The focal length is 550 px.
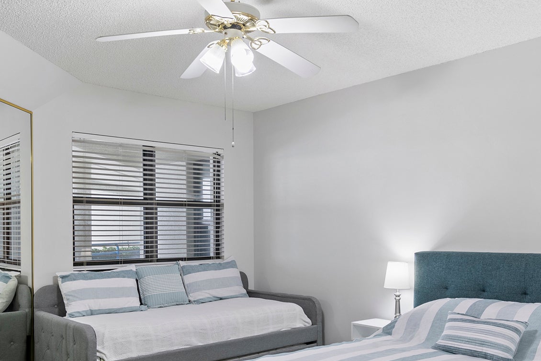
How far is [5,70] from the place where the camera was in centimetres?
372

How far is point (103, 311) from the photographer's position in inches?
160

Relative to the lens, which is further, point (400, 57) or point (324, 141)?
point (324, 141)

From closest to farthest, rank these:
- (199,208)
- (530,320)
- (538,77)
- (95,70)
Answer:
(530,320) → (538,77) → (95,70) → (199,208)

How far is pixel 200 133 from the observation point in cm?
535

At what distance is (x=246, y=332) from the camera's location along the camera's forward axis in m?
4.15

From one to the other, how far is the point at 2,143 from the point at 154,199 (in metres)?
1.44

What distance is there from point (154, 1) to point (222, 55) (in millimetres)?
463

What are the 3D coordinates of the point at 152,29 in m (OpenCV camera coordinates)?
(-0.68, -0.86, 3.34)

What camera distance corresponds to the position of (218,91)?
488 cm

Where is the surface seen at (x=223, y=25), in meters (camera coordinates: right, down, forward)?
(-0.21, -0.71, 2.68)

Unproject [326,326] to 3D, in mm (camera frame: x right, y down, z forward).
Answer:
(505, 1307, 4779)

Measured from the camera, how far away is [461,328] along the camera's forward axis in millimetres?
2903

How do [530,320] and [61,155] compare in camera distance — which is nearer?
[530,320]

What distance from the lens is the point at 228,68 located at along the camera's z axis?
424cm

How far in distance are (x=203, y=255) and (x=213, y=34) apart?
2486mm

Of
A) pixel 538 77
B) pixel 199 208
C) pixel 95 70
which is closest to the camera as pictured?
pixel 538 77

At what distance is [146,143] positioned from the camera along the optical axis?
4991mm

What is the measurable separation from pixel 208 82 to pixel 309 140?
1057 millimetres

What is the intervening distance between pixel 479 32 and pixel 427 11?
1.71 ft

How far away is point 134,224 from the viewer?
4908mm

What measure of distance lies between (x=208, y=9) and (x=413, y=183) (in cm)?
233

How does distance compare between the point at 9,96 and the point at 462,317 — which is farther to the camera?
the point at 9,96
